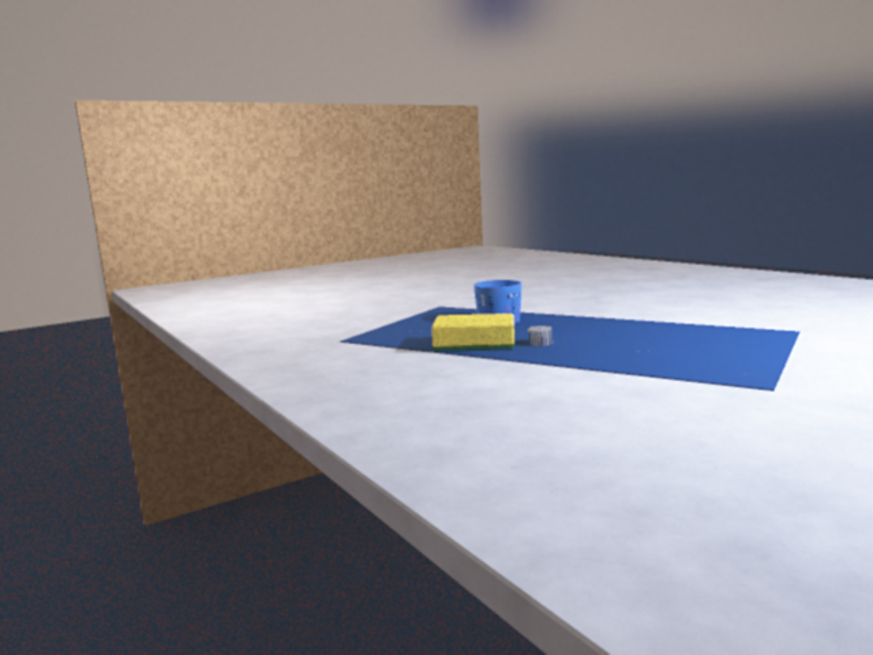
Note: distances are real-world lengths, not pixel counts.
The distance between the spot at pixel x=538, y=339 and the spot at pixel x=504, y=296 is 13.7 cm.
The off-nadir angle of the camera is 77°.
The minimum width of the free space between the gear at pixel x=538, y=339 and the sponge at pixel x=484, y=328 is 1.9 cm.
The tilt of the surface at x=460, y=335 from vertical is 1°.
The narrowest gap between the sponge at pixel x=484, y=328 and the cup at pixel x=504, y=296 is 7.2 cm.
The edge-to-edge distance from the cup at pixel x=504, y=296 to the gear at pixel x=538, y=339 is 10.6 cm.
